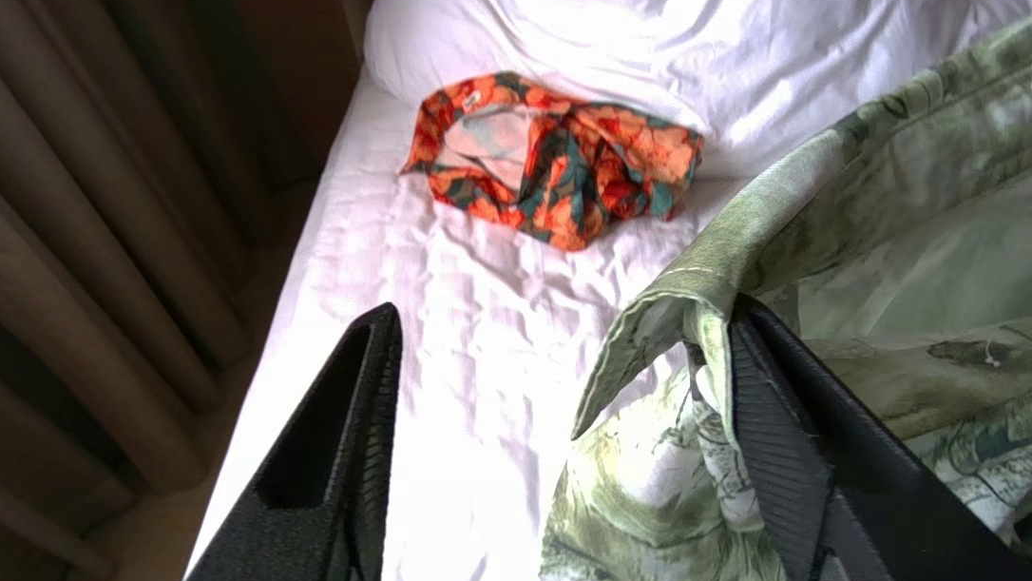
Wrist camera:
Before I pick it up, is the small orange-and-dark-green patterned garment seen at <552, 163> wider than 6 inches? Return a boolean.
True
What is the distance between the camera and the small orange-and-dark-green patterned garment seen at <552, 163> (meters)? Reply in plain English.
The small orange-and-dark-green patterned garment seen at <552, 163> sits 0.821 meters from the camera.
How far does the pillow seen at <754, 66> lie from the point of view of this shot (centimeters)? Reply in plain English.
The pillow seen at <754, 66> sits 79.7 centimeters from the camera.
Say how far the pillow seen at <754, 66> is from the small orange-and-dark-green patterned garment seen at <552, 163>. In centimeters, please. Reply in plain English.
The distance from the pillow seen at <754, 66> to the small orange-and-dark-green patterned garment seen at <552, 163> is 29.3 centimeters.
